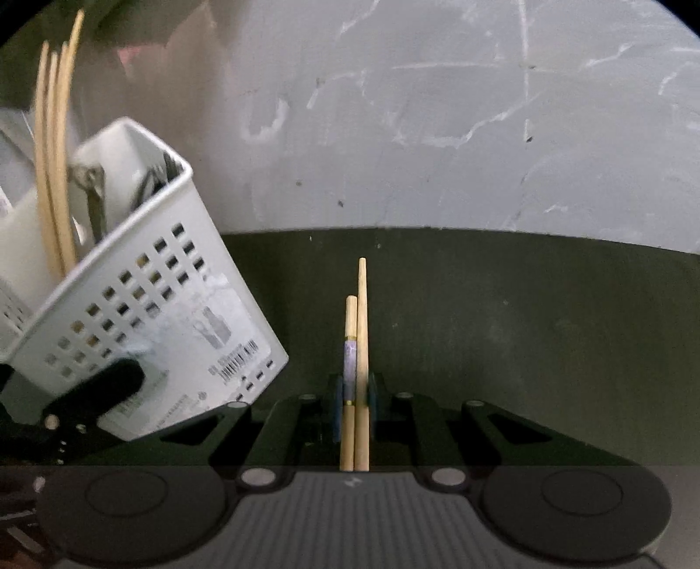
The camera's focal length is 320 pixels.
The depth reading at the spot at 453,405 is 16.5 centimeters.
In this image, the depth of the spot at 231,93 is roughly 20.8 centimeters.
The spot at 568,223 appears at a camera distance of 21.6 centimeters.
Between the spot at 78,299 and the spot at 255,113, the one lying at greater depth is the spot at 255,113.
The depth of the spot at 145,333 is 11.1 centimeters.
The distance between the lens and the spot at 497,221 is 23.8 centimeters.
